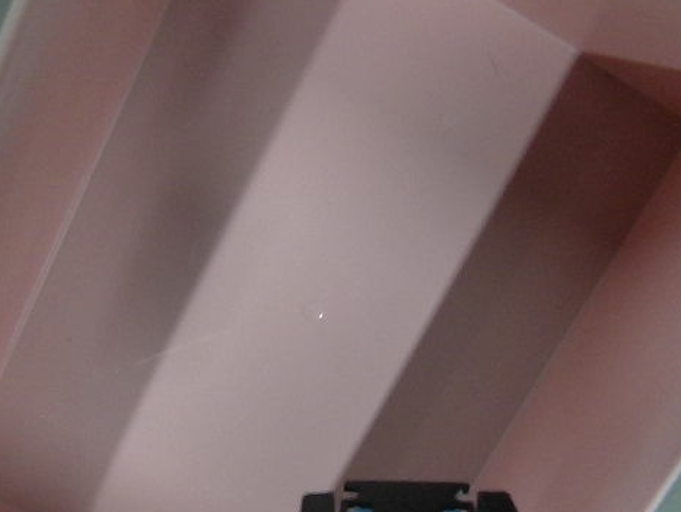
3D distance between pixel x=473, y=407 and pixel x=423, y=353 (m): 0.036
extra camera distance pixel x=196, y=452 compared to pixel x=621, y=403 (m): 0.058
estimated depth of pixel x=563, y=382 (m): 0.291
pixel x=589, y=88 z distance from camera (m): 0.287
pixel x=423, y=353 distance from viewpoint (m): 0.303
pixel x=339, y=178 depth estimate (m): 0.289
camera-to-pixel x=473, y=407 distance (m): 0.309
